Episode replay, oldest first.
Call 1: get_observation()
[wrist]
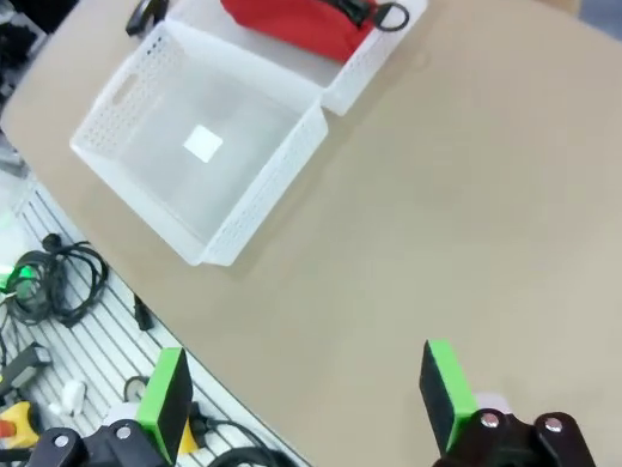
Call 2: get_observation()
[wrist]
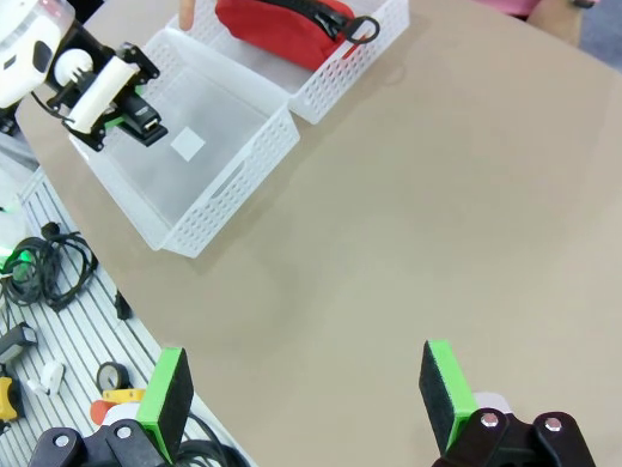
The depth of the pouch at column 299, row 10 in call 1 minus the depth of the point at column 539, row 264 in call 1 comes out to 3 in.
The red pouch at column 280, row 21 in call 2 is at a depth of 19 in.
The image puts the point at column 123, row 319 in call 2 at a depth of 26 in.
